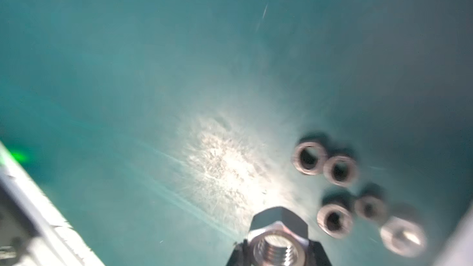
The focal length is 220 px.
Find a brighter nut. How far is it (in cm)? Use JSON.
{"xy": [287, 261], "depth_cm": 9.3}
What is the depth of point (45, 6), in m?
0.20
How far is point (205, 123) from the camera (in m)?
0.19
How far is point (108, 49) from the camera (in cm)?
19.7
